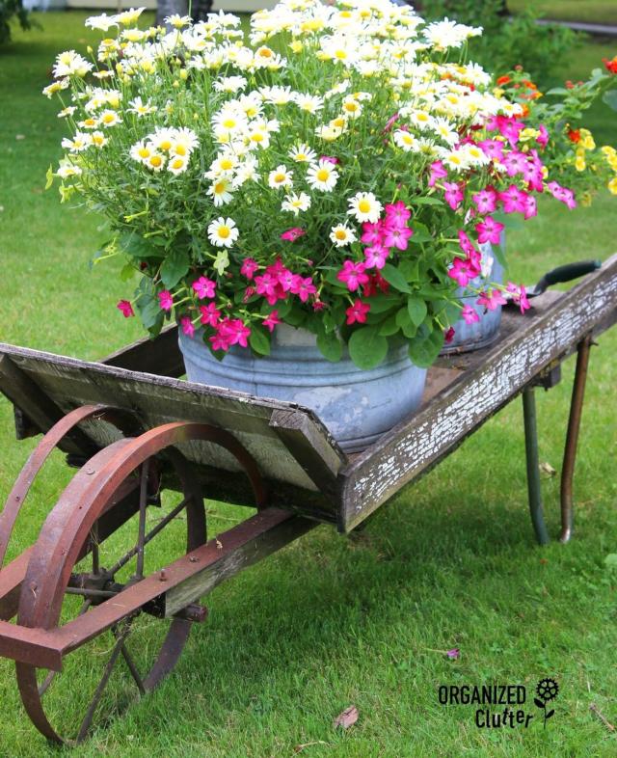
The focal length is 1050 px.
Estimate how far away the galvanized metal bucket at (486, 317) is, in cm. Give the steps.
Opposite edges: (490, 244), (448, 353)
Actual span ≈ 30.0 cm
Span in pixels = √((490 − 448)² + (353 − 244)²) = 117 px
Distance = focal length × actual span ÷ span in pixels = 1050 × 30.0 ÷ 117 = 269.2 cm
